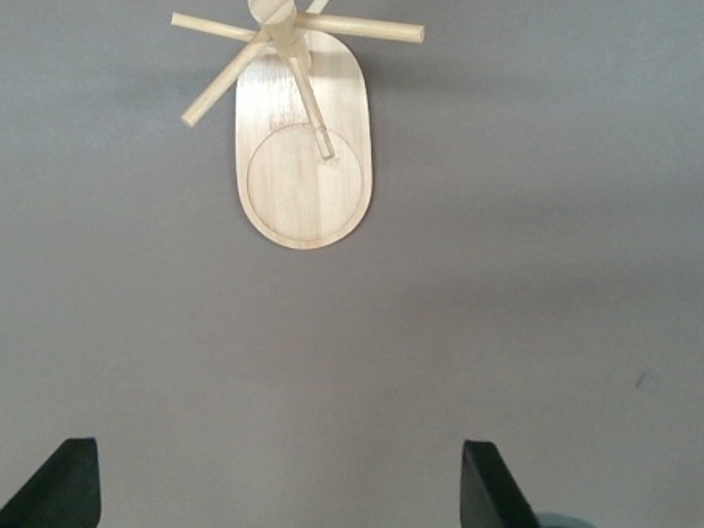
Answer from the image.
- depth from camera for the rack at x=301, y=151
(Unit: centimeters) Digits only.
= 62
- What depth would a depth sensor at the camera report for the surface at x=190, y=399, in centimeters? Digits only.
= 68
- Could you estimate how far the surface at x=432, y=382 is from the camera, in centimeters? Digits only.
= 68
- Pick the nearer of the surface at x=153, y=112 and the surface at x=311, y=96.
= surface at x=311, y=96
- How far does the surface at x=422, y=134 lie from the point of view of this shot, in centimeters? Digits only.
= 63
- Compute the depth of the surface at x=201, y=88 in camera coordinates. (Unit: centimeters) Digits only.
= 61
- depth of the surface at x=212, y=412
(Unit: centimeters) Digits only.
= 68
- Estimate the true distance between the surface at x=190, y=399 and the rack at x=301, y=151. (Unit: centimeters) Digits only.
= 30
